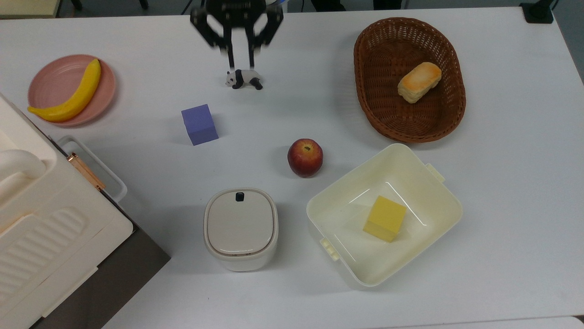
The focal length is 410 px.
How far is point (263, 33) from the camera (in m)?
0.626
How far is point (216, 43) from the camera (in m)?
0.614
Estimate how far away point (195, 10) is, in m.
0.584
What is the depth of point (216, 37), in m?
0.620
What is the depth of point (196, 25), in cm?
58.8
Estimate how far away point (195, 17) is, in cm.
57.7
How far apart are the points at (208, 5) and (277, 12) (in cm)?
9.8
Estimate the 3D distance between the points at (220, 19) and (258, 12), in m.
0.056
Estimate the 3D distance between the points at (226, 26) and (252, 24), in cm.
3.6
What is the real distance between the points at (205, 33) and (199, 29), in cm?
1.1
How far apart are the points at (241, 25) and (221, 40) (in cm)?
4.3
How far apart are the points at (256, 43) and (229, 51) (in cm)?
4.5
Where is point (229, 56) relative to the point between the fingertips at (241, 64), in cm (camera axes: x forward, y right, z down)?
-2.7, -1.6, -0.6
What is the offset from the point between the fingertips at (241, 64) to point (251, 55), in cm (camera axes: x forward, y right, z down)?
-2.5, 1.9, -0.8
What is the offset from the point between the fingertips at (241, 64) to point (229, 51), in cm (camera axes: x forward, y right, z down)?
-3.5, -1.5, -1.1
